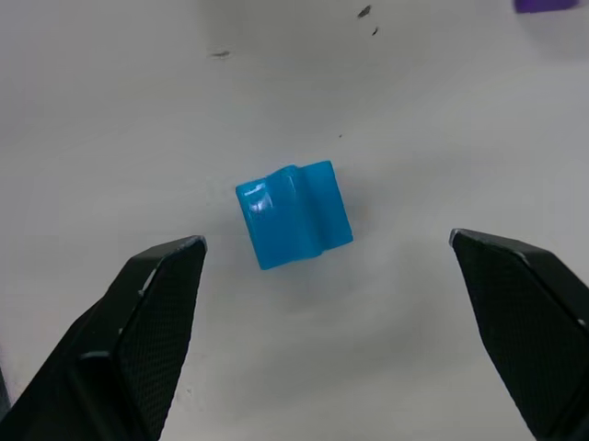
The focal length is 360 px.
I'm wondering whether the block is less wide than 1.7 centimetres.
Nope
